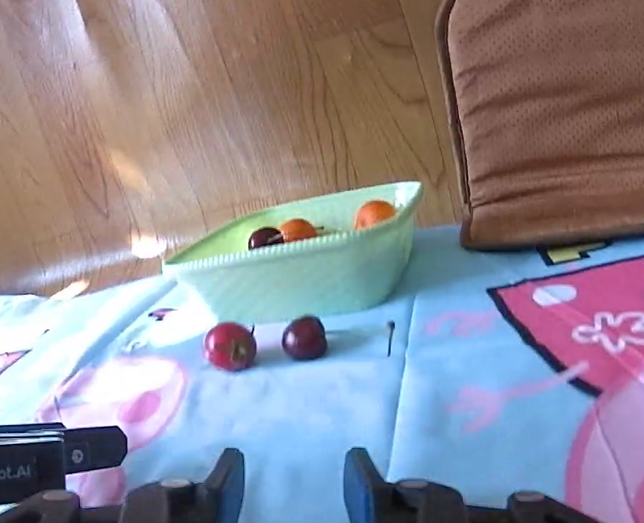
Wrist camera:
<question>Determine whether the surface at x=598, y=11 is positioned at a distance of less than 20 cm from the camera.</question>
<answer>No</answer>
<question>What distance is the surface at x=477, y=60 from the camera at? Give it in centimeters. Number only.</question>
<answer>45.3</answer>
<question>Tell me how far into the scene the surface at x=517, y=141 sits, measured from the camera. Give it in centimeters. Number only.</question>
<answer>47.3</answer>
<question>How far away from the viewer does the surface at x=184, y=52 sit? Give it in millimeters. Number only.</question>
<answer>510</answer>
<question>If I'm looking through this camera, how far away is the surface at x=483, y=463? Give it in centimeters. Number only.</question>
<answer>17.6</answer>
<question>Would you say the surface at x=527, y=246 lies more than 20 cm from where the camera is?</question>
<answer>Yes</answer>
